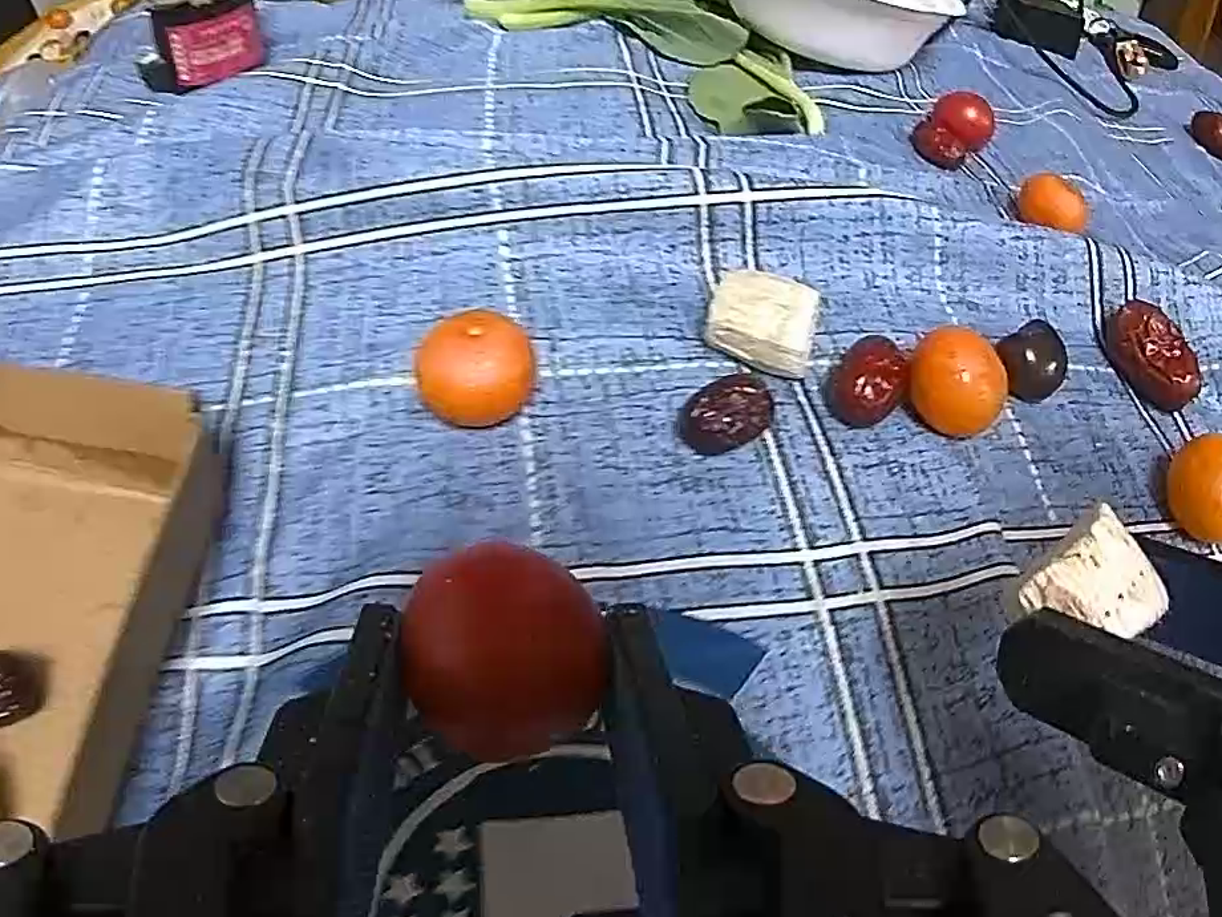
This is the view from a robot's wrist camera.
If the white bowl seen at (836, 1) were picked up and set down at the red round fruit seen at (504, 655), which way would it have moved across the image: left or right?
Left.
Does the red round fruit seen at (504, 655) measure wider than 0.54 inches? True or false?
True.
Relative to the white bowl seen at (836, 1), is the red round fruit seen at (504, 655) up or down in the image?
Down.
